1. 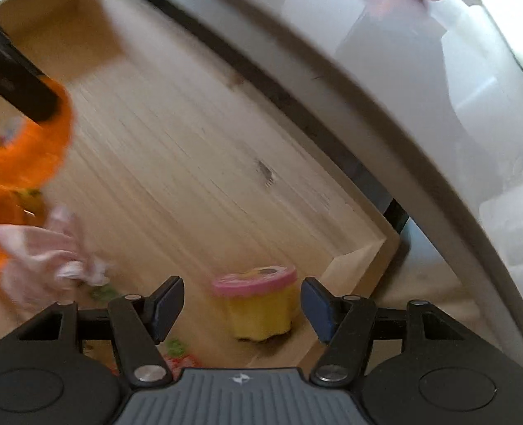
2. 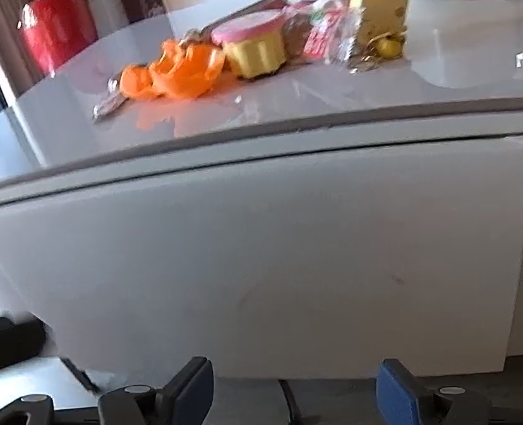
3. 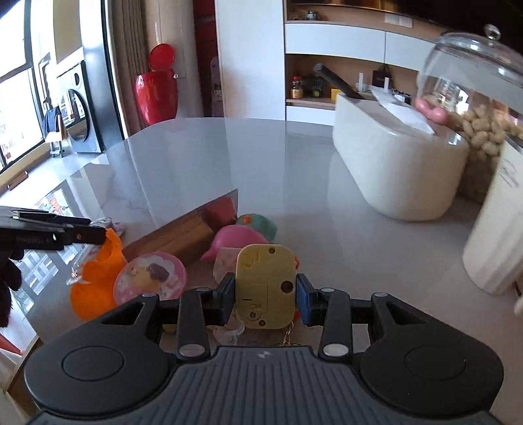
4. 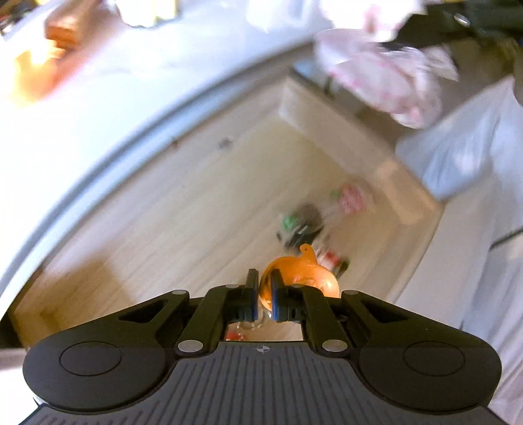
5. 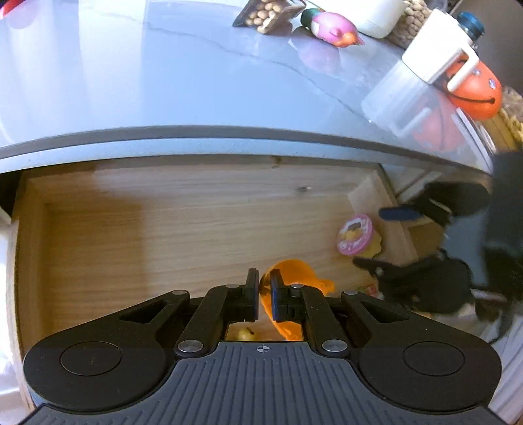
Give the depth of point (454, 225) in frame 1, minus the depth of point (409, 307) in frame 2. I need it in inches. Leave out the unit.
-9.8
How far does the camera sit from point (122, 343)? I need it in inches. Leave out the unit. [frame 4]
2.1
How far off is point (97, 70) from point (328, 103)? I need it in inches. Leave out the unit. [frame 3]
66.7
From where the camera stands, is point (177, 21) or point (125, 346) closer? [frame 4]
point (125, 346)
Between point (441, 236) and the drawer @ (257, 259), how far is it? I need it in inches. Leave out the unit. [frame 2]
5.1
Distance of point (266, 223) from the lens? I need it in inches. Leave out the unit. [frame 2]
12.5
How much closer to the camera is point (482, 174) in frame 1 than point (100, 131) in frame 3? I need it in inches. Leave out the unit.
61.1
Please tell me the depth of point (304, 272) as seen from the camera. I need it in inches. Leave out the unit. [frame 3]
8.0
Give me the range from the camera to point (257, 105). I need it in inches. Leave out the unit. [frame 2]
12.0
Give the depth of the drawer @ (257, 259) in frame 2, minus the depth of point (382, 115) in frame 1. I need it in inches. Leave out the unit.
10.0
